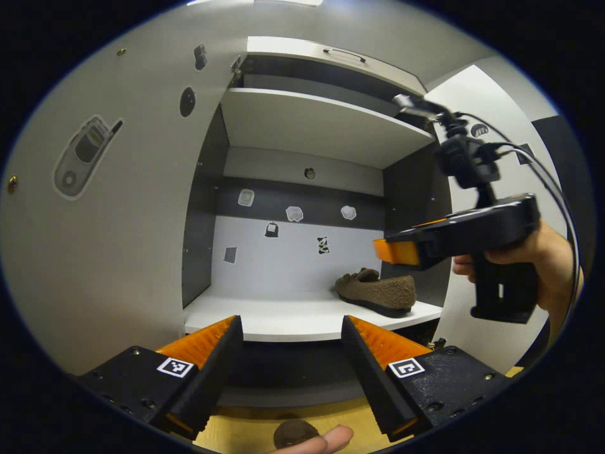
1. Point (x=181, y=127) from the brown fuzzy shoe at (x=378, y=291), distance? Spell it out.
Forty-one centimetres.
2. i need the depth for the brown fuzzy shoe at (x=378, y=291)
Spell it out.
Thirty-four centimetres.
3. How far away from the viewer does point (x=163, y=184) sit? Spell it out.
Fifteen centimetres.
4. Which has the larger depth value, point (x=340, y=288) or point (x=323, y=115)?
Point (x=340, y=288).
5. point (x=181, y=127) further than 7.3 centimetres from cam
Yes.
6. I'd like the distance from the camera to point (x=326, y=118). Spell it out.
Thirty-six centimetres.
